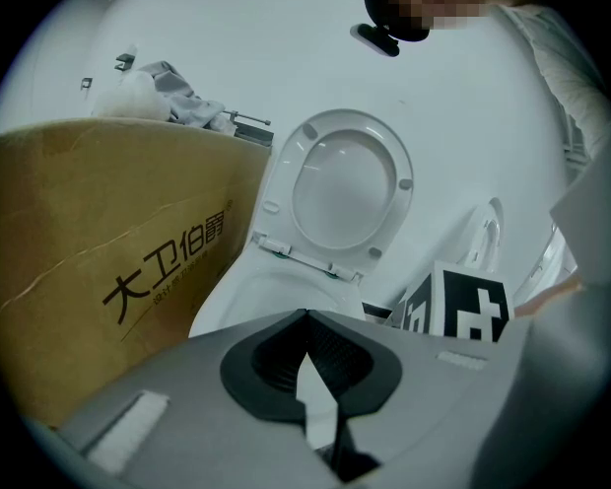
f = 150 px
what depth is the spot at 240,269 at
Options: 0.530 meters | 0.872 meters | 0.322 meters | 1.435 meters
0.322 meters
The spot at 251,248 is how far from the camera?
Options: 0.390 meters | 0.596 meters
0.390 meters
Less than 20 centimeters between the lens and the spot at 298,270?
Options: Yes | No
No
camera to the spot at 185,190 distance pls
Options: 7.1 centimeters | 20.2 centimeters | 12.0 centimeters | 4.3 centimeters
20.2 centimeters
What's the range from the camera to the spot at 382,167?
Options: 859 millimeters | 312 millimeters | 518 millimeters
312 millimeters
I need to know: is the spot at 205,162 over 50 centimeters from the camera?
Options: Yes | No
No
